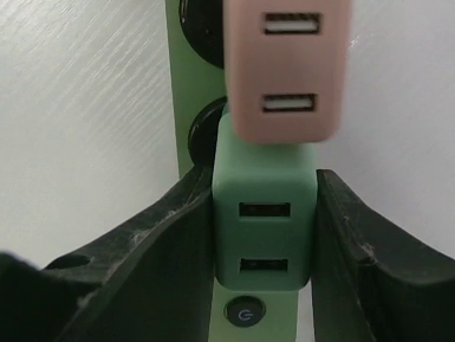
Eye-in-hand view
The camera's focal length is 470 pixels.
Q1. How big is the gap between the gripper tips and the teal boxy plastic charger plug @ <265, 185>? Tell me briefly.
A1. The teal boxy plastic charger plug @ <265, 185> sits 38mm from the gripper's fingertips.

